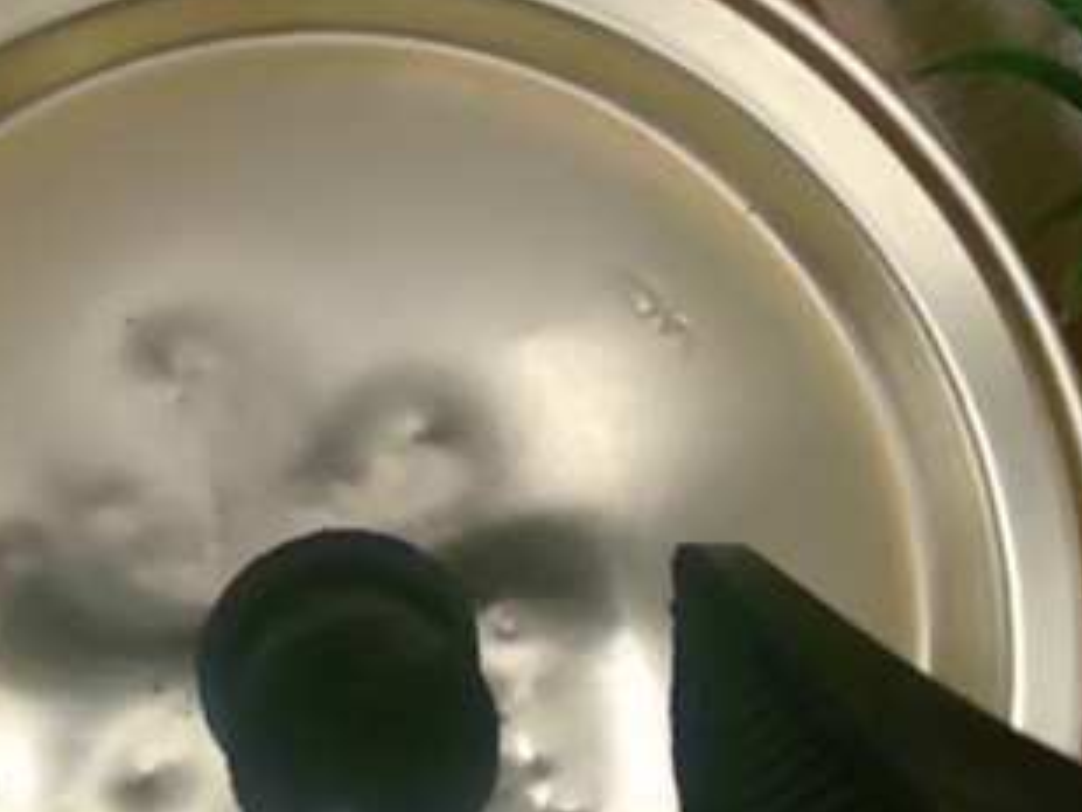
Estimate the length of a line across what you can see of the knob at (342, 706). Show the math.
True size ≈ 2.4 cm
Endpoints: (212, 736), (486, 675)
Apparent size = sqrt((486 - 212)^2 + (736 - 675)^2) = 281 px
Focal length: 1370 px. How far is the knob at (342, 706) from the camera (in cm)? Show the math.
Distance from the camera = focal length * true size / apparent size = 1370 * 2.4 / 281 = 11.7 cm
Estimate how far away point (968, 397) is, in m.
0.15
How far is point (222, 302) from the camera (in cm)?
14.5
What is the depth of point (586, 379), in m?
0.15
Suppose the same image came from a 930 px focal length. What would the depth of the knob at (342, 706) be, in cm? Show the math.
Distance from the camera = focal length * true size / apparent size = 930 * 2.4 / 281 = 7.9 cm
